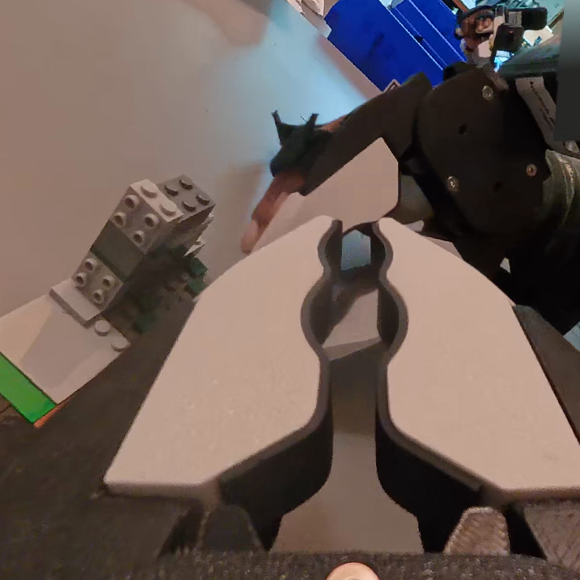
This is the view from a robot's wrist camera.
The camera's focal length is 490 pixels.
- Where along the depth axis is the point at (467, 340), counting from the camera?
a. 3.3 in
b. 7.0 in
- a.
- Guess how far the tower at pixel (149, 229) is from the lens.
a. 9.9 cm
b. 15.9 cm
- b.
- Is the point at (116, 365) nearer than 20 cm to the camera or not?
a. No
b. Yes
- b.
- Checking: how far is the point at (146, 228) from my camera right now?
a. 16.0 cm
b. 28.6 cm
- a.
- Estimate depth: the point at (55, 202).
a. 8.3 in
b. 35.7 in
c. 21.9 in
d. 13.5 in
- a.
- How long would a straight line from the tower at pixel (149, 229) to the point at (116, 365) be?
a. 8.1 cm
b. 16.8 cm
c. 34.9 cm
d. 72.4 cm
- a.
